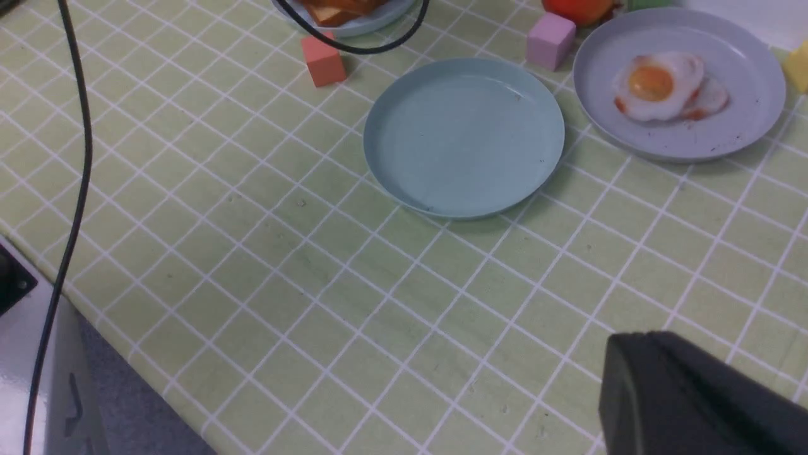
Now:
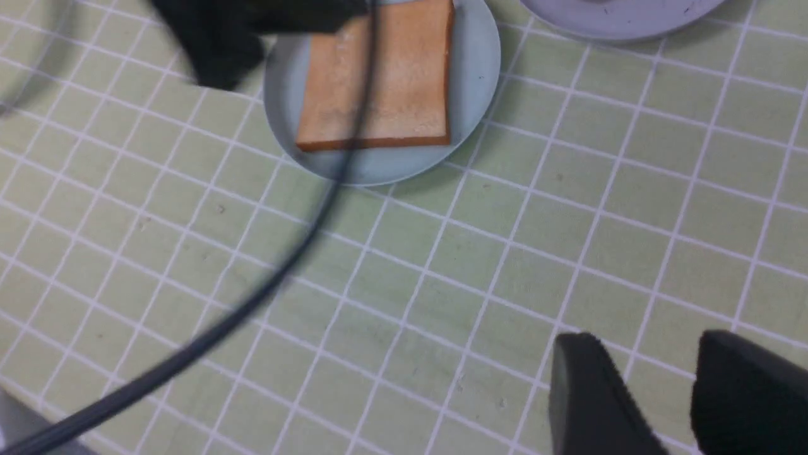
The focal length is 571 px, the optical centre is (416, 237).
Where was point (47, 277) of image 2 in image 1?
[136, 219]
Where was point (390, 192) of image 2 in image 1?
[446, 225]
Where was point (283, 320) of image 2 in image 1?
[332, 300]
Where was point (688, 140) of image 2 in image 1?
[697, 244]
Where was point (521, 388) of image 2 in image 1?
[524, 402]
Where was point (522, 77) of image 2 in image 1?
[574, 166]
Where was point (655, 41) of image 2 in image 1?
[684, 165]
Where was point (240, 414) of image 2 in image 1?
[274, 368]
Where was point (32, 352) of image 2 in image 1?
[103, 276]
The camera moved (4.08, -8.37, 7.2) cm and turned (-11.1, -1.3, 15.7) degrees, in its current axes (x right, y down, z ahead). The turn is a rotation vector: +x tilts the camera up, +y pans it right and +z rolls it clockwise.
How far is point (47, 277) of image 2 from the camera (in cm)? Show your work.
Match in image 1: (136, 219)
Lens distortion: small
With the camera's turn undone = (136, 219) rotated by (11.1, 1.3, -15.7) degrees = (139, 184)
Disparity in y = 184 - 277 = -93 px
Pixels from centre = 184 - 237 = -53 px
Depth = (focal length * move down - pixels from centre * move ahead) / disparity = (571 * (-8.37) - (-53) * 7.2) / (-93) = (-4779.27 - (-381.6)) / (-93) = -4397.67 / (-93) = 47.3 cm
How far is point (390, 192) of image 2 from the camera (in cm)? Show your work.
Match in image 1: (446, 225)
Lens distortion: small
With the camera's turn undone = (446, 225) rotated by (11.1, 1.3, -15.7) degrees = (440, 104)
Disparity in y = 104 - 192 = -88 px
Pixels from centre = 104 - 237 = -133 px
Depth = (focal length * move down - pixels from centre * move ahead) / disparity = (571 * (-8.37) - (-133) * 7.2) / (-88) = (-4779.27 - (-957.6)) / (-88) = -3821.67 / (-88) = 43.4 cm
